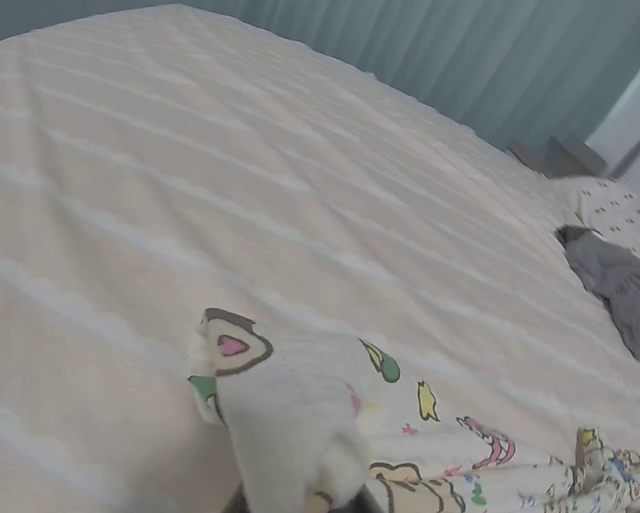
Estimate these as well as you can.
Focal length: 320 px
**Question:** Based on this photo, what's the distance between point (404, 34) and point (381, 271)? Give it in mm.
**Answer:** It's about 1349 millimeters.

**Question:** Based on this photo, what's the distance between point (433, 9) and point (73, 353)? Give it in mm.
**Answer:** It's about 1581 millimeters.

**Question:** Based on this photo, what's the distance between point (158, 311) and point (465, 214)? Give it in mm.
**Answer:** It's about 474 millimeters.

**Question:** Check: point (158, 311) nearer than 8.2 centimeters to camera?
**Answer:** No.

